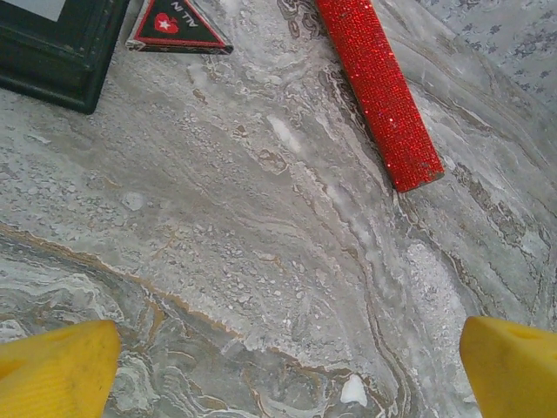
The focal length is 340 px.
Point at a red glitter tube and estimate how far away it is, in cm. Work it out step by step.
Location: (411, 158)
Endpoints: (357, 98), (404, 78)
Size in the image = √((404 - 357)² + (98 - 78)²) = 51 px
Actual size ≈ 3.9 cm
Depth = focal length · actual size / size in the image = 340 · 3.9 / 51 = 26.0 cm
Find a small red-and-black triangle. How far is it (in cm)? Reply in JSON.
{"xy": [172, 26], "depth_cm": 21.6}
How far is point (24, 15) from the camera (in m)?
0.142
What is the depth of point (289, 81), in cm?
26.2
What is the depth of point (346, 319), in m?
0.230
